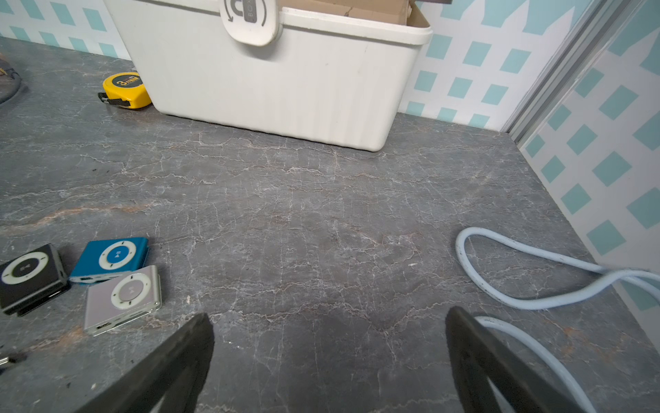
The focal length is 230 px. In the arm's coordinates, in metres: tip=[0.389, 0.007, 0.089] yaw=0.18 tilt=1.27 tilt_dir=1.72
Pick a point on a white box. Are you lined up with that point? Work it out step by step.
White box: pixel (272, 79)
Where the gripper would land if lowered vertically: (312, 376)
Error right in the image ≈ -0.062 m
Error up in the image ≈ 0.226 m
Image right, in the arm's axes = (cos(yaw), sin(yaw)) = (cos(0.18), sin(0.18)) = (0.984, 0.179)
Image up, in the arm's axes = (-sin(yaw), cos(yaw)) = (-0.179, 0.984)
Move = error right · image right + error up · image up = -0.062 · (0.984, 0.179) + 0.226 · (-0.179, 0.984) = (-0.101, 0.211) m
Target = tip + move = (0.389, 0.007) + (-0.101, 0.211) = (0.288, 0.218) m
Distance to move = √((-0.101)² + 0.211²) = 0.234 m
Lined up (within 0.02 m)? 0.234 ≥ 0.02, so no
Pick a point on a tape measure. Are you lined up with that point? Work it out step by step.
Tape measure: pixel (125, 89)
Where the gripper would land if lowered vertically: (312, 376)
Error right in the image ≈ -0.259 m
Error up in the image ≈ 0.269 m
Image right, in the arm's axes = (cos(yaw), sin(yaw)) = (cos(0.18), sin(0.18)) = (0.984, 0.179)
Image up, in the arm's axes = (-sin(yaw), cos(yaw)) = (-0.179, 0.984)
Move = error right · image right + error up · image up = -0.259 · (0.984, 0.179) + 0.269 · (-0.179, 0.984) = (-0.303, 0.218) m
Target = tip + move = (0.389, 0.007) + (-0.303, 0.218) = (0.086, 0.225) m
Distance to move = √((-0.303)² + 0.218²) = 0.373 m
Lined up (within 0.02 m)? 0.373 ≥ 0.02, so no
